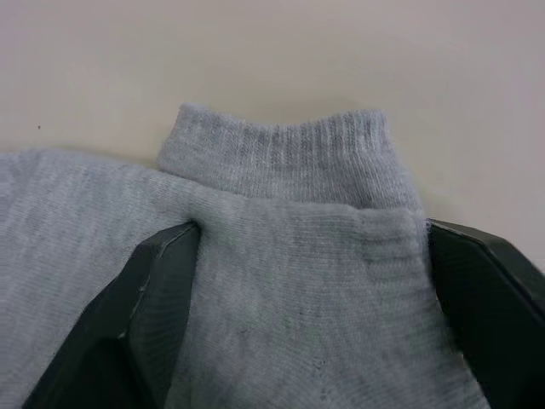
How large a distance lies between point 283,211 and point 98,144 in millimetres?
71

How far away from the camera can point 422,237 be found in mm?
83

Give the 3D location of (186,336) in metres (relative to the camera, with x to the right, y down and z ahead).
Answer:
(-0.022, 0.035, 0.087)

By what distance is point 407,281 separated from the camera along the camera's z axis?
81 mm

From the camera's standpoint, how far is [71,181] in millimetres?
103

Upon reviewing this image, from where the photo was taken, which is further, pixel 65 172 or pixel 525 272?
pixel 65 172

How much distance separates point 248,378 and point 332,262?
35 millimetres

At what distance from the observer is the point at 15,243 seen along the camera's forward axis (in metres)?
0.098

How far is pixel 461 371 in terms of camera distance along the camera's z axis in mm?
75

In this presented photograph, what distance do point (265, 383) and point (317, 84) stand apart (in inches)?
3.55

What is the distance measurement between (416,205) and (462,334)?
32 mm

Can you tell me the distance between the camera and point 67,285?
0.093 m

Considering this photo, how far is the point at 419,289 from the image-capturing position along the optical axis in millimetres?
81

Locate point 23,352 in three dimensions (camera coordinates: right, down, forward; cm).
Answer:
(-6.7, 4.0, 9.0)

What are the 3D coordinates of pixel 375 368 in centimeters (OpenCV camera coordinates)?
(2.4, 3.8, 7.7)

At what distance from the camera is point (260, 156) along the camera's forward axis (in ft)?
0.345

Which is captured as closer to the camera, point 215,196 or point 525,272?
point 525,272

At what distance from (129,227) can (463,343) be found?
0.092 m

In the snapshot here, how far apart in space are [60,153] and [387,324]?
0.359ft

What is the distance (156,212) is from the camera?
0.100 metres
